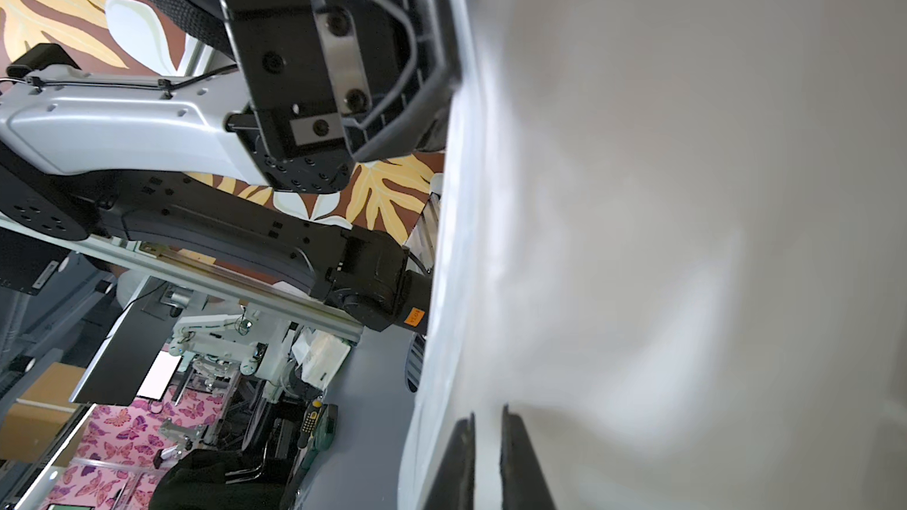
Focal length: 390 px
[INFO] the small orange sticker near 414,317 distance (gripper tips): 37.5 cm
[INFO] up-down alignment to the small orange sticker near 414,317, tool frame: down 21.5 cm
